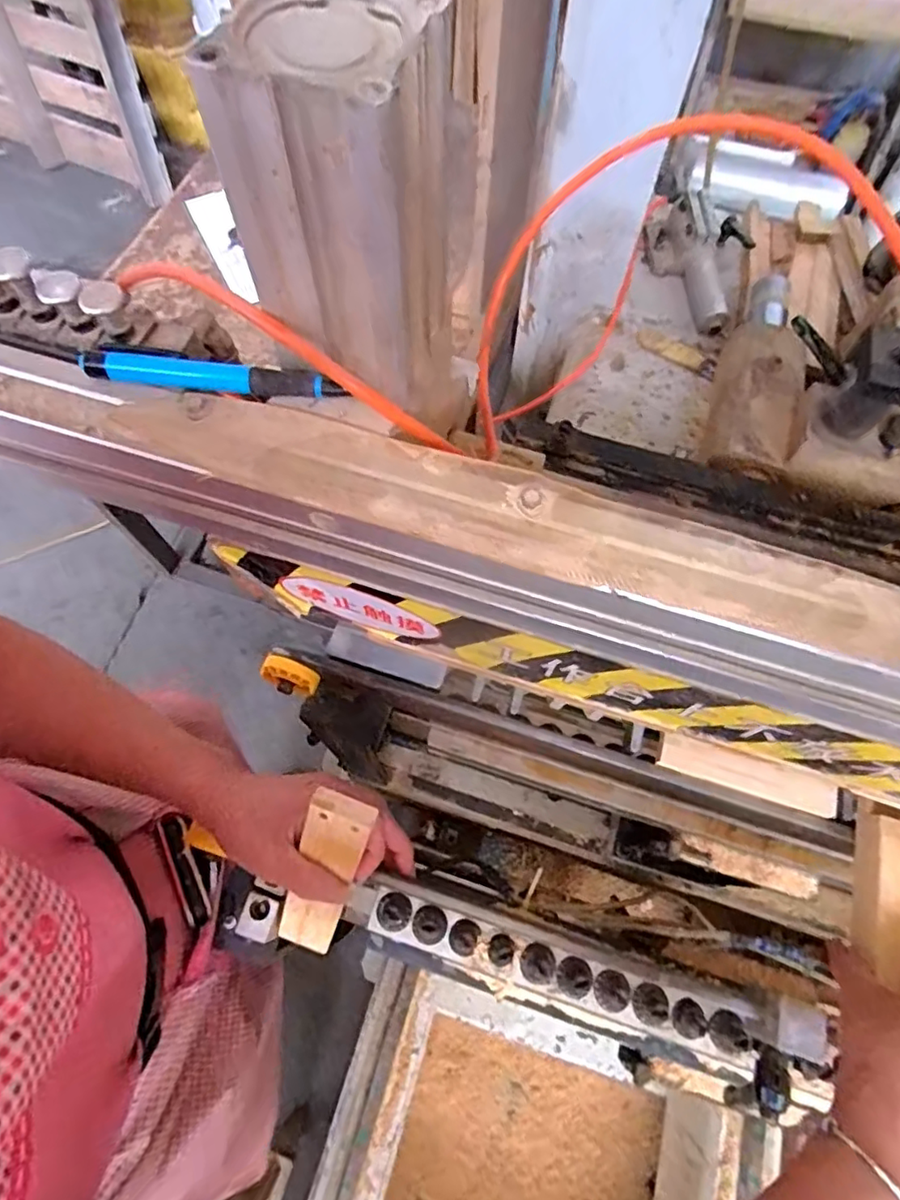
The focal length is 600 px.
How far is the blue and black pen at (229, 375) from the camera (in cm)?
27.2
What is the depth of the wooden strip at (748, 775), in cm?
44.9
